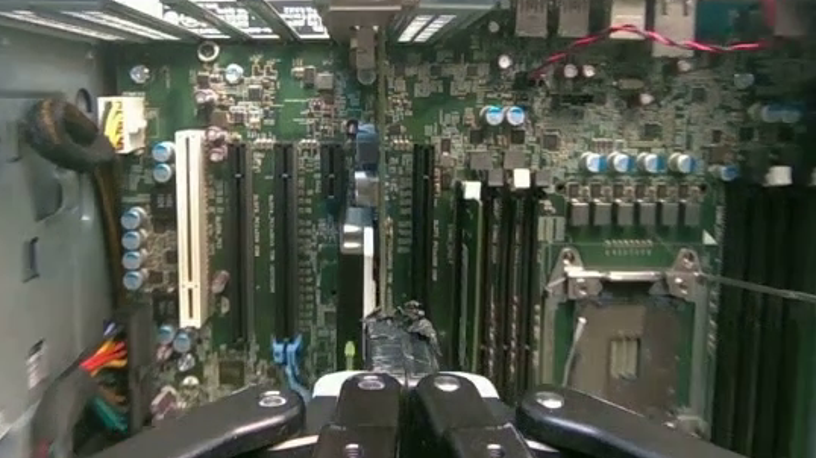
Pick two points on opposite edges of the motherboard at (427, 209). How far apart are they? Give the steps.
Actual size ≈ 27.7 cm
Edges: (123, 201), (730, 218)
Size in pixels = sqrt((730 - 123)^2 + (218 - 201)^2) = 607 px
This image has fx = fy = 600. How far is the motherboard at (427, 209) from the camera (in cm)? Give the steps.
Depth = focal length * actual size / size in pixels = 600 * 27.7 / 607 = 27.4 cm
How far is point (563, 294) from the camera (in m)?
0.274
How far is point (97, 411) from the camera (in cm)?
23.7
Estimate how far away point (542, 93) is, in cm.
26.7
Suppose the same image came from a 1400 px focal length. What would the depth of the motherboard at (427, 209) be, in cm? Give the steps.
Depth = focal length * actual size / size in pixels = 1400 * 27.7 / 607 = 63.9 cm
